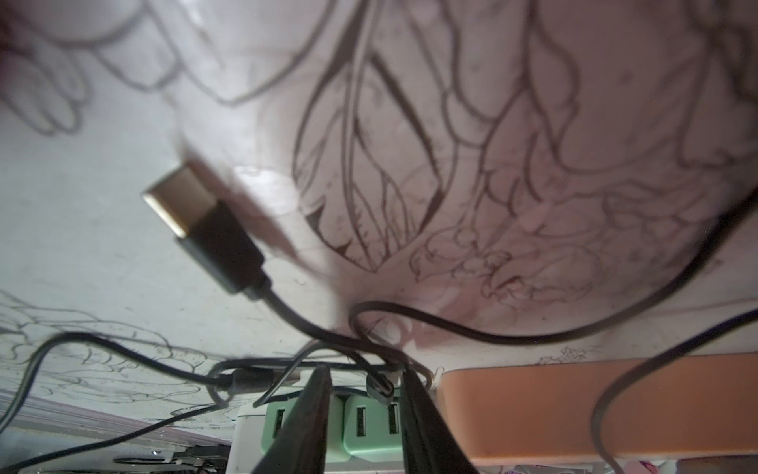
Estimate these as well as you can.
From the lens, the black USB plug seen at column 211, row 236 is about 5.0 centimetres away.
